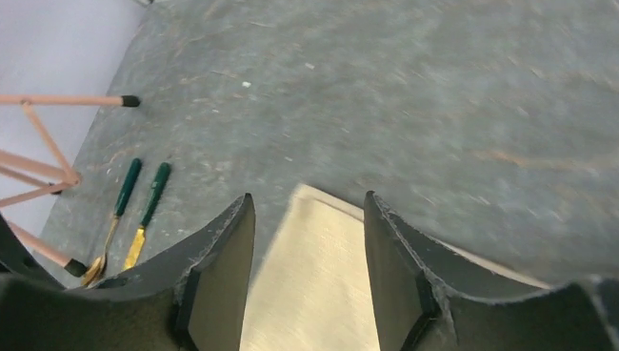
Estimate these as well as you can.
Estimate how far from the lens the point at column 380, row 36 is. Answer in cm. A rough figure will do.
35 centimetres.
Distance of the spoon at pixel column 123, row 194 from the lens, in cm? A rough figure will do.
57 centimetres.
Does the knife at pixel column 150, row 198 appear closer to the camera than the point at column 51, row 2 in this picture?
Yep.
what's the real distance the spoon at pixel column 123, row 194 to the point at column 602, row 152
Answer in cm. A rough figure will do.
54 centimetres.
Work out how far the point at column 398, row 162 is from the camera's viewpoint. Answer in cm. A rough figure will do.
30 centimetres.
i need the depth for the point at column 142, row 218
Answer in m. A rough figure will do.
0.51 metres.
